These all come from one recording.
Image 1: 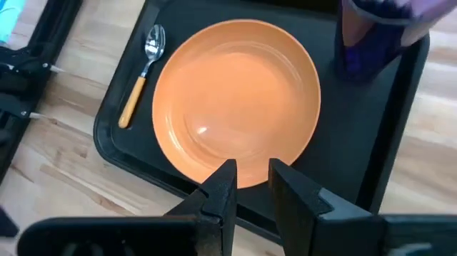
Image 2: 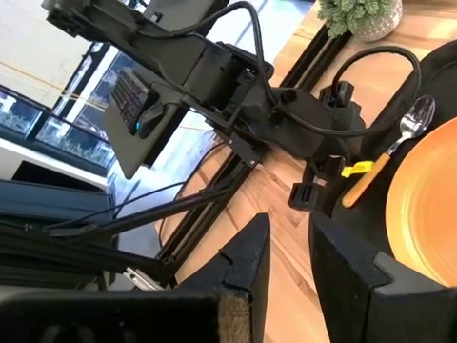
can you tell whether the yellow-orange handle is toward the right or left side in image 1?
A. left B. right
A

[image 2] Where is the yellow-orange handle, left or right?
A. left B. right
B

